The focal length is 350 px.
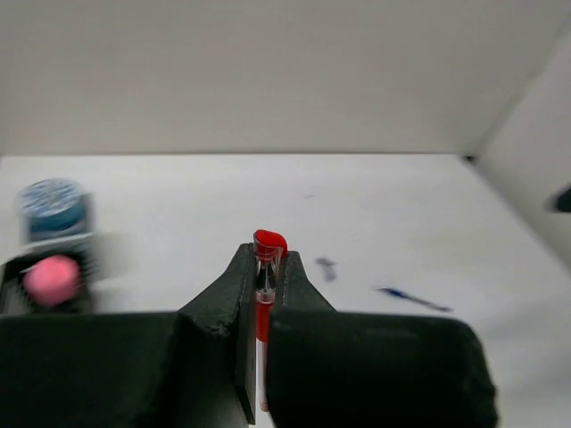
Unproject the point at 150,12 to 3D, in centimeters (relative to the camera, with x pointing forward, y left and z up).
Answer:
(53.8, 21.0, 31.7)

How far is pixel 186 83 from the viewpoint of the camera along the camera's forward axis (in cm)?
64.2

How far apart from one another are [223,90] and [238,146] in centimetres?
14.4

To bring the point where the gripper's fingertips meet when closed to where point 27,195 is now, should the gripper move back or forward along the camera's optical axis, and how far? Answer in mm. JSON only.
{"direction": "forward", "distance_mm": 263}

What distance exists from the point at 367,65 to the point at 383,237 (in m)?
0.36

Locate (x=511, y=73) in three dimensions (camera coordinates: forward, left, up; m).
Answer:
(0.866, -0.565, 0.359)

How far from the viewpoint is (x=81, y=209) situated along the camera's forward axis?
0.46 meters

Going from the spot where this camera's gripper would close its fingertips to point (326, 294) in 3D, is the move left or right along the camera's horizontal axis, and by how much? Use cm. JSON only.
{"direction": "right", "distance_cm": 7.5}

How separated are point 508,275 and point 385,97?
1.545 feet

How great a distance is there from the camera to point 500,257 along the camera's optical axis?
75.4 centimetres

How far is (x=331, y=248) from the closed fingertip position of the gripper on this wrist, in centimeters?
51.9

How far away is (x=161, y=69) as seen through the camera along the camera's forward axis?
23.99 inches

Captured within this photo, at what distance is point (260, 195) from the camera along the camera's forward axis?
0.71 metres

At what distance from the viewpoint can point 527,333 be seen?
0.62m

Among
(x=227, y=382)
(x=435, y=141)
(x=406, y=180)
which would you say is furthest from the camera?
(x=435, y=141)

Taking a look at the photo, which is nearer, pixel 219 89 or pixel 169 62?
pixel 169 62

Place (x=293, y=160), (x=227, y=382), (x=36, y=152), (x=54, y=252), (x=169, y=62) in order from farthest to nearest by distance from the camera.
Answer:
1. (x=293, y=160)
2. (x=36, y=152)
3. (x=169, y=62)
4. (x=54, y=252)
5. (x=227, y=382)

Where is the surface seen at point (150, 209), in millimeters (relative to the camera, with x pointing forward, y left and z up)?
(623, 241, 14)

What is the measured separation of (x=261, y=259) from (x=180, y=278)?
45.1cm

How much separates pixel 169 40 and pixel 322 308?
61.9 cm

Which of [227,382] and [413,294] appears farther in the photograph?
[413,294]

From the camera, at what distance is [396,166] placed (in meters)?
0.91

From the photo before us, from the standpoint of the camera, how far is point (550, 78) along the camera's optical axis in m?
0.79

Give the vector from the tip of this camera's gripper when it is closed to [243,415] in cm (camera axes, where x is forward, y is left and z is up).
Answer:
(-7.0, 0.4, -2.8)

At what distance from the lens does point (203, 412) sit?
4.8 cm

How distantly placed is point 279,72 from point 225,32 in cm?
13.2

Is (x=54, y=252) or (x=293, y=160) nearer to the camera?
(x=54, y=252)
